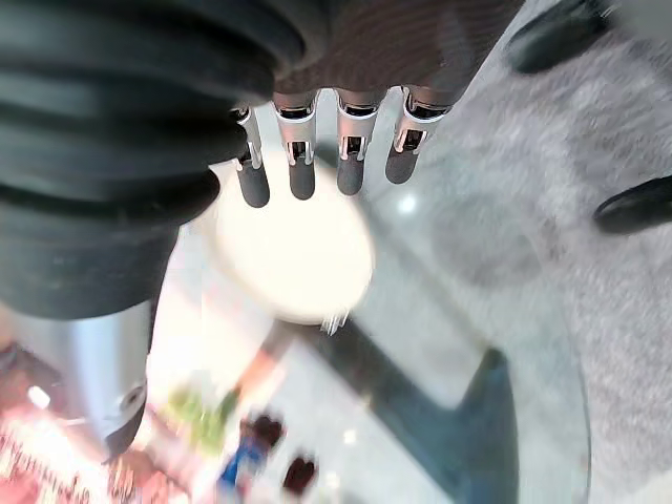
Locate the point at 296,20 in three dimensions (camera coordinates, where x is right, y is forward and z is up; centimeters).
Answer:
(-0.4, 5.4, 4.0)

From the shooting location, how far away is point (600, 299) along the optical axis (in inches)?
24.94

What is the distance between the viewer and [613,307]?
24.77 inches

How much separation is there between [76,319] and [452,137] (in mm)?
667

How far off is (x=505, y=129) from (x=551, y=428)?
740 mm

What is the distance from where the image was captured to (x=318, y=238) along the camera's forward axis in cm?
33.0

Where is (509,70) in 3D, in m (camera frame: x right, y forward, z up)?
(0.298, 0.524, 0.309)

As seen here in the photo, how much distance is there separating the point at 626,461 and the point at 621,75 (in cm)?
85.4

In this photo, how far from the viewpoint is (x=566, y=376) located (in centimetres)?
74.2

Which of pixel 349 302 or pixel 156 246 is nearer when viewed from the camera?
pixel 156 246

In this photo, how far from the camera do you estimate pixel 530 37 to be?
486 mm

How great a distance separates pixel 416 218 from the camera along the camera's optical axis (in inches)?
28.44

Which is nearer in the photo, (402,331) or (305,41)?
(305,41)

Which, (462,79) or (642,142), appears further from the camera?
(642,142)

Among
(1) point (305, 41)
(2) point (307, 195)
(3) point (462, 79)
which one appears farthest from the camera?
(2) point (307, 195)

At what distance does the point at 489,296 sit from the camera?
73.2 centimetres

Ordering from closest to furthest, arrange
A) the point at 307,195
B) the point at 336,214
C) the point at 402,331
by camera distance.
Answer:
the point at 307,195
the point at 336,214
the point at 402,331

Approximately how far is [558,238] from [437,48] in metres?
0.678

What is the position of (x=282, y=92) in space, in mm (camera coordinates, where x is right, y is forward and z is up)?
(-10, 94, 49)

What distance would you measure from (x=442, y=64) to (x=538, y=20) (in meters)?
0.574

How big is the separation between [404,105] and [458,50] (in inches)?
1.97

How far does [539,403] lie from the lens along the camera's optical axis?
0.813 m

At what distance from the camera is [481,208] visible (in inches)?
25.56
